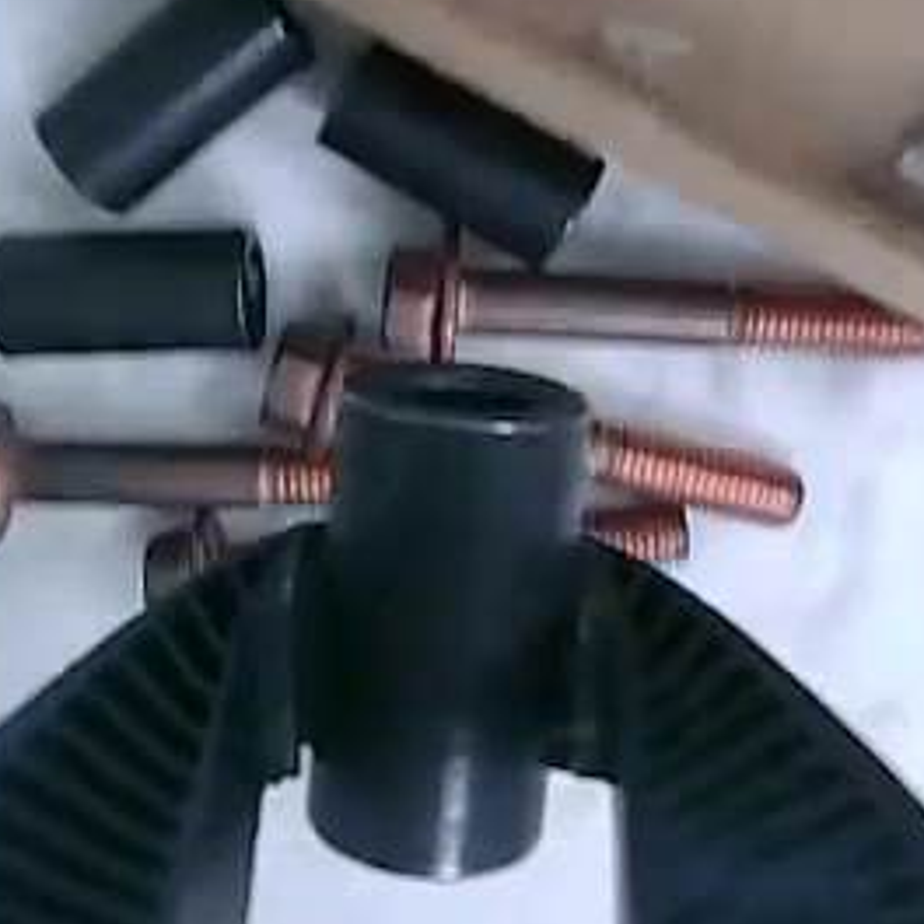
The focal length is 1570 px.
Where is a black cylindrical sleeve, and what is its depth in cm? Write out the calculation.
Location: (446, 691)
Edge pixels: (332, 604), (564, 637)
Apparent size = sqrt((564 - 332)^2 + (637 - 604)^2) = 234 px
Actual size ≈ 1.9 cm
Distance = focal length * actual size / apparent size = 1570 * 1.9 / 234 = 12.7 cm
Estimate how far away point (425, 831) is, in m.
0.125
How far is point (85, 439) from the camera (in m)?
0.224
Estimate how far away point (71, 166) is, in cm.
19.9
